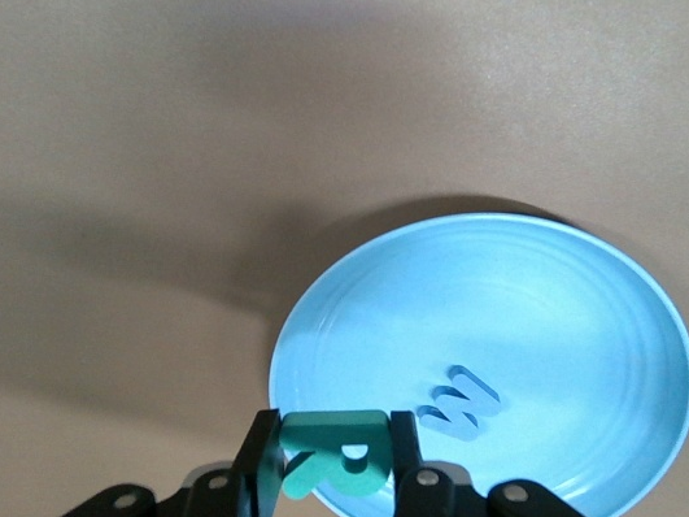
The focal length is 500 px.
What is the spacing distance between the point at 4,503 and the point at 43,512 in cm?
2.5

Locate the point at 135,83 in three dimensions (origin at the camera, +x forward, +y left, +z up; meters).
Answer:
(0.221, 0.091, 0.076)

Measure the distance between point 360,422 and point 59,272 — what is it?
194 millimetres

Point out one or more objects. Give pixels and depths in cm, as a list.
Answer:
- blue plate (574, 316): 23.3 cm

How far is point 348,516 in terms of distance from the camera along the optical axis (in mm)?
272

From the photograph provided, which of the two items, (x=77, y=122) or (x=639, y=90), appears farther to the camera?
(x=77, y=122)

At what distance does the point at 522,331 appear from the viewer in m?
0.239

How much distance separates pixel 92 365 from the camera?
0.283 metres

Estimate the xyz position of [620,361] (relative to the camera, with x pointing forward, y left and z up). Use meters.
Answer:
(0.236, -0.134, -0.050)

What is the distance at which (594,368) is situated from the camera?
24.1 centimetres

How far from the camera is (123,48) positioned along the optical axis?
0.216 meters

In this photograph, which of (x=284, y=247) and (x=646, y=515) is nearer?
(x=284, y=247)

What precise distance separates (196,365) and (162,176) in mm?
103

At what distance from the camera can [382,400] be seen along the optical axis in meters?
0.262

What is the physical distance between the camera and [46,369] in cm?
28.8

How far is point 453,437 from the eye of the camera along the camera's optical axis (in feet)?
0.870

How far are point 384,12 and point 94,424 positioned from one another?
0.272 meters

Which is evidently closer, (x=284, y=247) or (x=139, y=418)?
(x=284, y=247)
